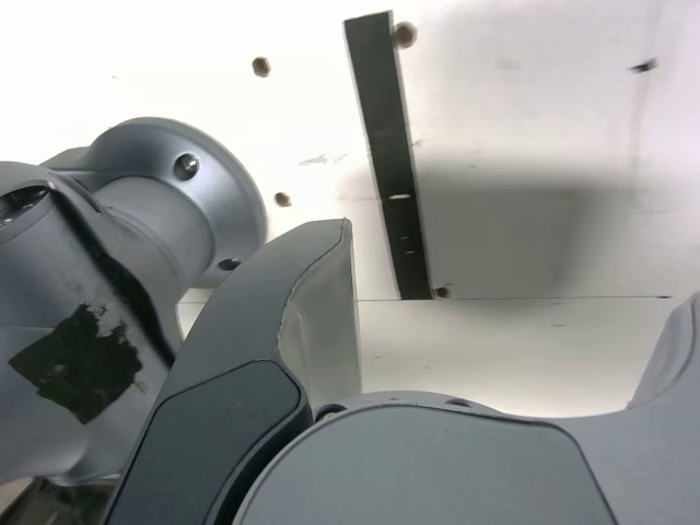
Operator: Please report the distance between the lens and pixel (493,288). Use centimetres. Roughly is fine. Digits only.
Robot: 23
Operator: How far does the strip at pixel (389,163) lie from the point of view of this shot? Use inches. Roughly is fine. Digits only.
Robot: 8
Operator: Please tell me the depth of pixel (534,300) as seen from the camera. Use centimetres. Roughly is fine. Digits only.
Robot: 23
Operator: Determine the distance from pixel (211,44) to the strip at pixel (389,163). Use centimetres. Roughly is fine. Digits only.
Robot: 10
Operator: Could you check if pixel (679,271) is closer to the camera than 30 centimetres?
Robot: yes
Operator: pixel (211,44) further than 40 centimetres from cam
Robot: no
